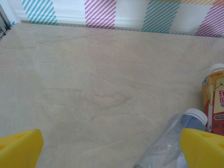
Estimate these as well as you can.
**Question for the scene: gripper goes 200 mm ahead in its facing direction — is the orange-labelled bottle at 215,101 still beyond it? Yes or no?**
no

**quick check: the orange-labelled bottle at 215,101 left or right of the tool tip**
right

